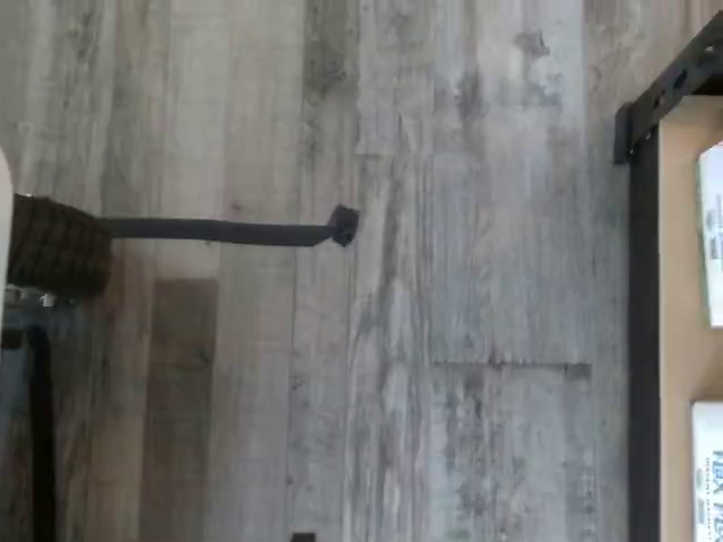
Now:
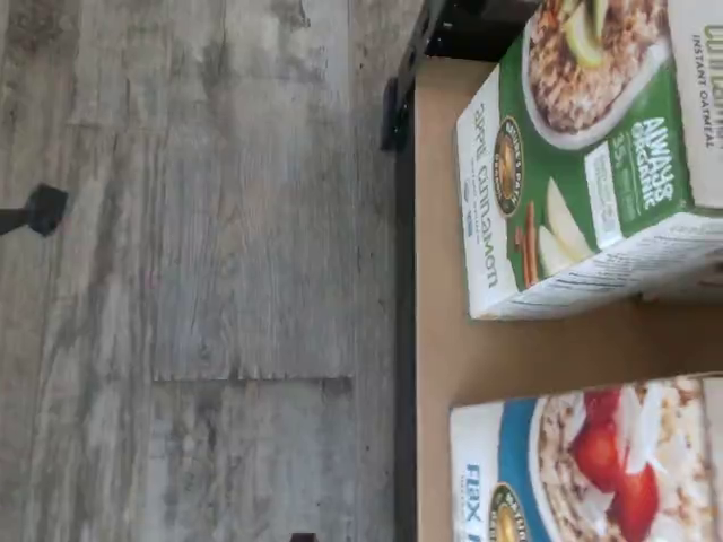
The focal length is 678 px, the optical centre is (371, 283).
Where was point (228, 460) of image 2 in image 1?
[491, 426]
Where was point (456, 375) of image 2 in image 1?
[696, 374]
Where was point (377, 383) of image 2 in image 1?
[611, 369]
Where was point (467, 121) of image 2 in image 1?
[711, 157]
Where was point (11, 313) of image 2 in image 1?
[324, 308]
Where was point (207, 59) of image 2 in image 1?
[462, 92]
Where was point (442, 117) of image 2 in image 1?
[684, 150]
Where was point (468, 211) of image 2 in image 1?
[712, 238]
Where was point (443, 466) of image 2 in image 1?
[684, 447]
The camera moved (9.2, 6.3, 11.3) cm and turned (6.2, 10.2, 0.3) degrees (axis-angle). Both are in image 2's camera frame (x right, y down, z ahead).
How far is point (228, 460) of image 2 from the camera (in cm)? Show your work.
In image 1: (491, 426)
Lens distortion: small
With the camera's turn undone = (491, 426) rotated by (-6.2, -10.2, -0.3) degrees = (372, 502)
Shift in x = 372 − 228 = 144 px
Pixels from centre = 372 − 371 = 1 px
Depth = (focal length × move right − pixels from centre × move ahead) / shift = (678 × 9.2 − 1 × 11.3) / 144 = (6237.6 − 11.3) / 144 = 6226.3 / 144 = 43.2 cm
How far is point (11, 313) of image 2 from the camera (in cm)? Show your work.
In image 1: (324, 308)
Lens distortion: small
With the camera's turn undone = (324, 308) rotated by (-6.2, -10.2, -0.3) degrees = (199, 385)
Shift in x = 199 − 11 = 188 px
Pixels from centre = 199 − 371 = -172 px
Depth = (focal length × move right − pixels from centre × move ahead) / shift = (678 × 9.2 − (-172) × 11.3) / 188 = (6237.6 − (-1943.6)) / 188 = 8181.2 / 188 = 43.5 cm
